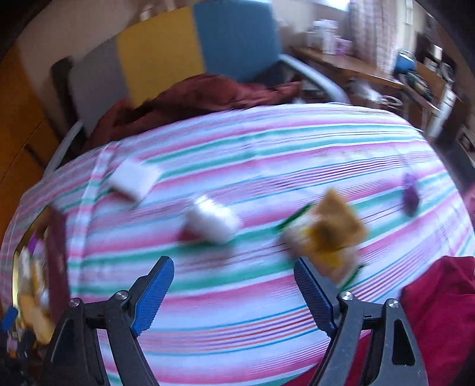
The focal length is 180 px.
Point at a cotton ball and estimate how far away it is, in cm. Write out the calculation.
Position in the image: (212, 221)
Endpoints: (189, 206), (234, 236)
Apparent span = √((234 − 189)² + (236 − 206)²) = 54 px
Actual span ≈ 6.3 cm
Distance = focal length × actual span / apparent span = 180 × 6.3 / 54 = 21.0 cm
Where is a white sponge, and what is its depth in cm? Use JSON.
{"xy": [133, 178], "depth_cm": 26.7}
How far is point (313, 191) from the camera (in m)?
0.242
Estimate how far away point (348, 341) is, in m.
0.041
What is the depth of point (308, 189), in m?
0.244
